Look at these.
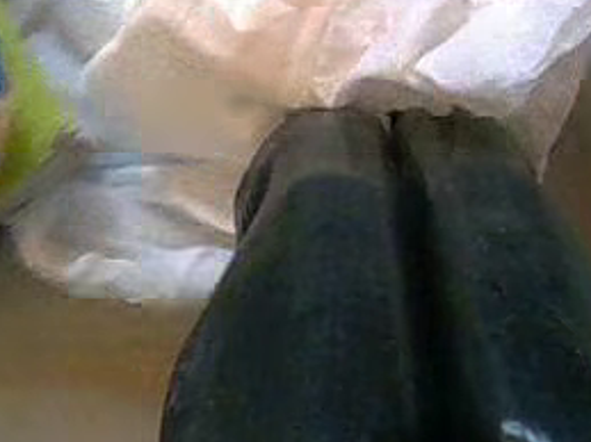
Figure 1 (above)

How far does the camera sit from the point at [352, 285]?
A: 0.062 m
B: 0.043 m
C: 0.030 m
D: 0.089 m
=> A: 0.062 m
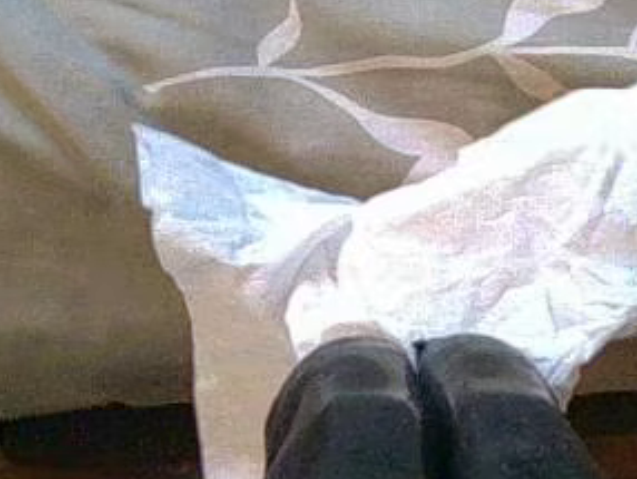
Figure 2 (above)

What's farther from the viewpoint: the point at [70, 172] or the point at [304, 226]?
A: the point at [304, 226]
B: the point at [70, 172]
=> B: the point at [70, 172]
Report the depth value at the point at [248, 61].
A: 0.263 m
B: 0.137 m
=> A: 0.263 m
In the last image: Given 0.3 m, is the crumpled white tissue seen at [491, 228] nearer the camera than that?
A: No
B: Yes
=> B: Yes
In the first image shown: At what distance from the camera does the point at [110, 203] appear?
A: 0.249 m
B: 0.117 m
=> B: 0.117 m
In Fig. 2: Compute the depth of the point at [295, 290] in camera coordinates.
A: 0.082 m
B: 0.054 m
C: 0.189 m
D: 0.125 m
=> D: 0.125 m
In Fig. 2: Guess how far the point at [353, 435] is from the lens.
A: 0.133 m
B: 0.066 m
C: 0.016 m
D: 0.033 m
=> B: 0.066 m
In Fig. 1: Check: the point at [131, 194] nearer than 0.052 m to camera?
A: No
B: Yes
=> A: No
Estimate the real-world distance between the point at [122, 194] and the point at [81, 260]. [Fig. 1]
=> 0.011 m
